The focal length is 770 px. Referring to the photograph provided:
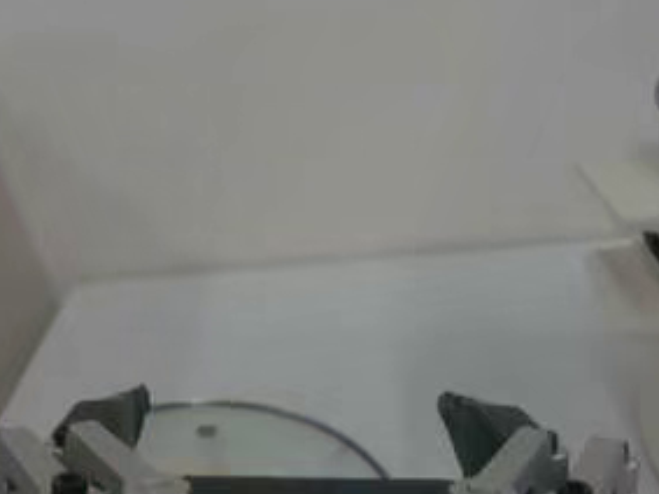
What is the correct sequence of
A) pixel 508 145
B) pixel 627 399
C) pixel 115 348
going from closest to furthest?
1. pixel 627 399
2. pixel 115 348
3. pixel 508 145

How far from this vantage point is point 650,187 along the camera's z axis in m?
0.36

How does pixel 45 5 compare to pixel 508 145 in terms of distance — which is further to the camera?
pixel 508 145

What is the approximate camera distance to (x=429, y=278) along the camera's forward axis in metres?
0.69

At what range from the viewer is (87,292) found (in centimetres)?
71.4

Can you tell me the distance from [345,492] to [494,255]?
0.57 m

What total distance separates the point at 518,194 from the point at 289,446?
33.8 centimetres

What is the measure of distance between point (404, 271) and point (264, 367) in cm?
17.4

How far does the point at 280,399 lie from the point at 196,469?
3.90 inches

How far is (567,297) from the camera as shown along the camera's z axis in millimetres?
642

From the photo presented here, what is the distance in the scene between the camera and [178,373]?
590mm

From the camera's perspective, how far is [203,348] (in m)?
0.62

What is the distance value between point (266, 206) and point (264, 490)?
55.9 centimetres

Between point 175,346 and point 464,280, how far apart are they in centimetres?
25.4

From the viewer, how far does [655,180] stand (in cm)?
35.9

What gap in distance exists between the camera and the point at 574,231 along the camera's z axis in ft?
2.39

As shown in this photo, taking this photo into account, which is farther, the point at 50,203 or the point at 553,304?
the point at 50,203

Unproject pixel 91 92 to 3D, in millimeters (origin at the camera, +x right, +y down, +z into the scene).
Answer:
(-212, -138, 663)

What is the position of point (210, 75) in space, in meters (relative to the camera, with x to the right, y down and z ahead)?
(-0.105, -0.149, 0.659)

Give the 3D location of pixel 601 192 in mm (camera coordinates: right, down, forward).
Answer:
(126, -26, 366)

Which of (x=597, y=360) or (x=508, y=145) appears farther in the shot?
(x=508, y=145)

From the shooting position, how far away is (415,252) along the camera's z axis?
28.70 inches

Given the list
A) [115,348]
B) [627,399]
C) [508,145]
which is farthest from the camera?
[508,145]
